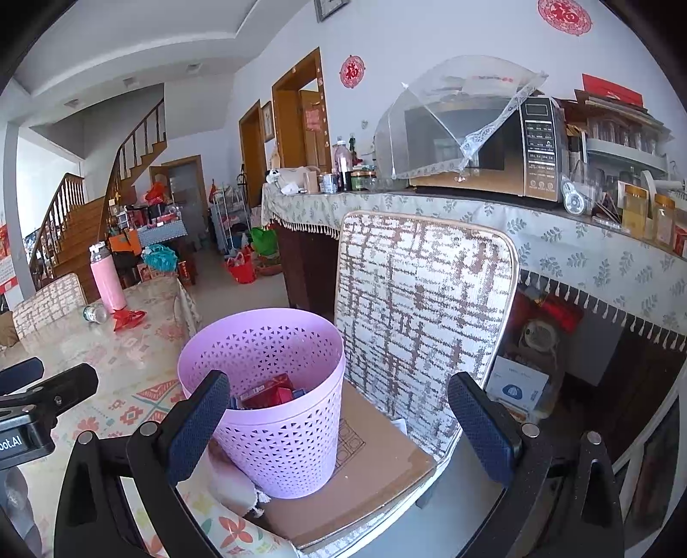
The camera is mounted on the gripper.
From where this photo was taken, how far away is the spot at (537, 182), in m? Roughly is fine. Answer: 0.47 meters
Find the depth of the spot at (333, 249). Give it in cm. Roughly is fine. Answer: 166 centimeters
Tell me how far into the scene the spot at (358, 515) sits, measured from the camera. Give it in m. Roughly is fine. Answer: 0.30 meters
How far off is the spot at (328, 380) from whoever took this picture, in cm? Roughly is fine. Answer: 25 centimeters
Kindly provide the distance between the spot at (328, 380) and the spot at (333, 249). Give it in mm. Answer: 1466 millimeters
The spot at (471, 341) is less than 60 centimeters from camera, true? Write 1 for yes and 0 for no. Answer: 1
